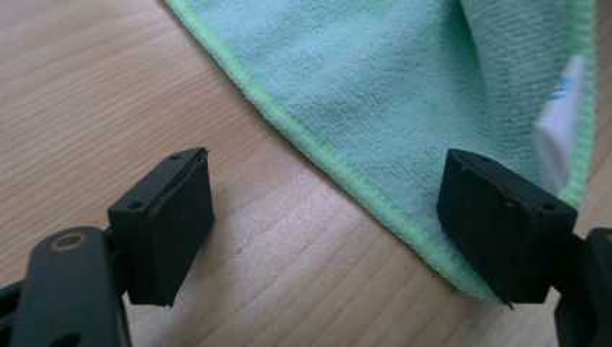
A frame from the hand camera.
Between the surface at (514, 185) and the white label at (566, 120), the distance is 5.9 cm.
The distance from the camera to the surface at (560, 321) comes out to 6.1 cm.
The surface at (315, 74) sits 11.1 cm from the camera.
